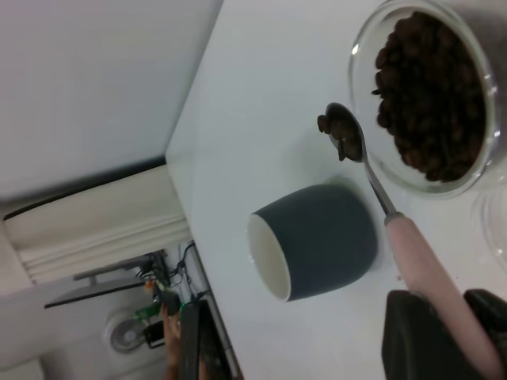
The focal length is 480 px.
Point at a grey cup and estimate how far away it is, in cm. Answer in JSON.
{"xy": [325, 237], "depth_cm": 37.7}
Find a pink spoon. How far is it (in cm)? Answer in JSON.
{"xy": [425, 266], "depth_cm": 12.2}
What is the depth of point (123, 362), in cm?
270.2
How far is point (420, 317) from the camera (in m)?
0.107
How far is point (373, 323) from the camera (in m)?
0.452
